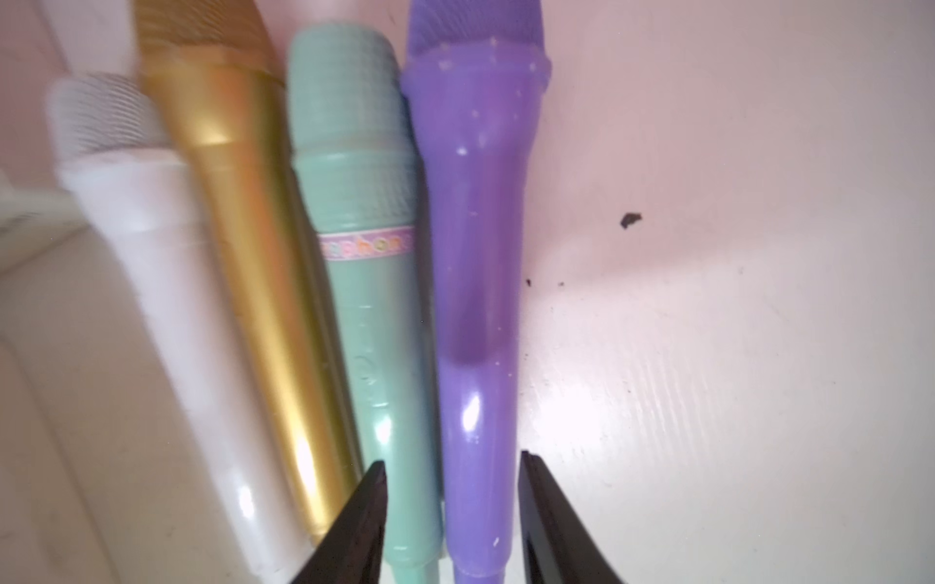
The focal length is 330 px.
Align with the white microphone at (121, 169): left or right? left
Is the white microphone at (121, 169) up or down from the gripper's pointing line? up
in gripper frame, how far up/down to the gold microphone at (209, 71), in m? 0.100 m up
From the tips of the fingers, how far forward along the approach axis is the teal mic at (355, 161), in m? 0.047 m
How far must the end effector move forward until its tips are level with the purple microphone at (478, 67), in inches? 1.5 in
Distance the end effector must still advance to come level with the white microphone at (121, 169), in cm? 6.0 cm
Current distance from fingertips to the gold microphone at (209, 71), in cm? 14.4 cm
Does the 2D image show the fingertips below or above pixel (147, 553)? above
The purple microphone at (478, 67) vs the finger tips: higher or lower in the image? higher
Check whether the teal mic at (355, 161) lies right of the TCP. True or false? false
